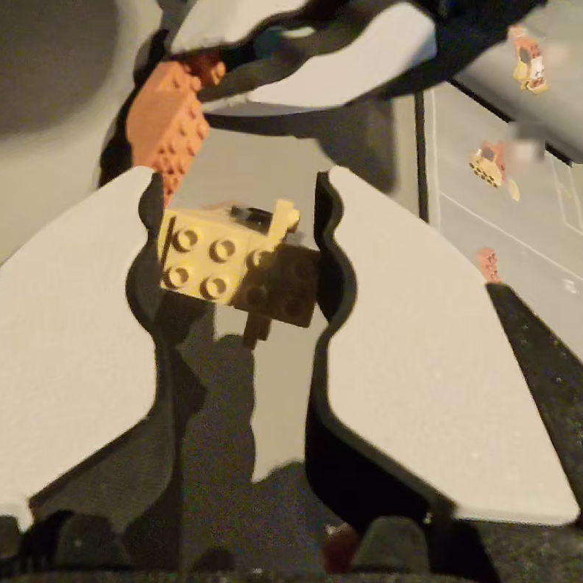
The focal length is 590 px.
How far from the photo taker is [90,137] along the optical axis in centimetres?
17.8

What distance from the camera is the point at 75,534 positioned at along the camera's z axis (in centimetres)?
6.1

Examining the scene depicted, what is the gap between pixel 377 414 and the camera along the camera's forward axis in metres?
0.08

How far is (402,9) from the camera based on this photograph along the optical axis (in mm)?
196

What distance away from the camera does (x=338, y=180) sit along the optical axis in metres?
0.12
